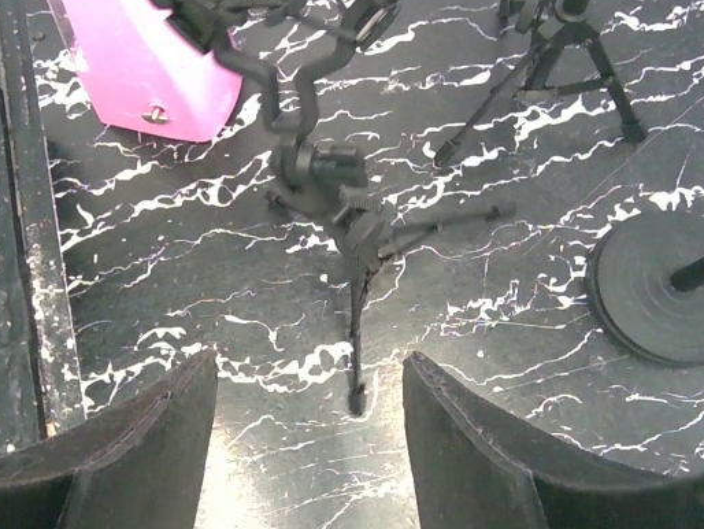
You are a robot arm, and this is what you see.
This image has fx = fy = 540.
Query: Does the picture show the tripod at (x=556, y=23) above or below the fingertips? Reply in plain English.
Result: In the picture, the tripod at (x=556, y=23) is above the fingertips.
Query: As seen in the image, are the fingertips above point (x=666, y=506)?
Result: Yes.
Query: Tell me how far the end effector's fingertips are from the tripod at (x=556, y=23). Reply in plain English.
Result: Distance from the claw tips to the tripod at (x=556, y=23) is estimated at 31.2 cm.
